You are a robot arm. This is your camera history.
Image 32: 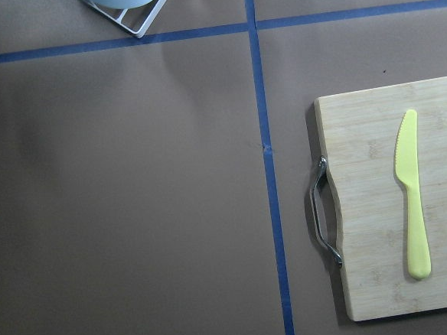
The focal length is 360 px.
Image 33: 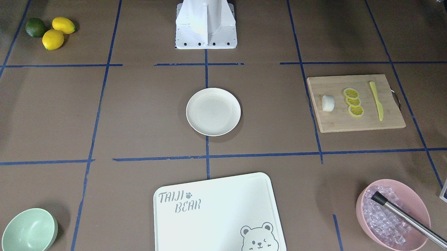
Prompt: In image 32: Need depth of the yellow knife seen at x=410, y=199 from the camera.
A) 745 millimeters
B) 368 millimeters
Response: B) 368 millimeters

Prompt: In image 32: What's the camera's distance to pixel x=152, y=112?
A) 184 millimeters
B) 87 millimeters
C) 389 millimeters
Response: C) 389 millimeters

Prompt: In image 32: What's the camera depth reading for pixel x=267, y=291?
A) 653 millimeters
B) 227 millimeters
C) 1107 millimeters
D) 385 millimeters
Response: D) 385 millimeters

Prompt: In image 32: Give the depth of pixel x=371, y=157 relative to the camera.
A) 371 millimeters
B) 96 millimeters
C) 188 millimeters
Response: A) 371 millimeters

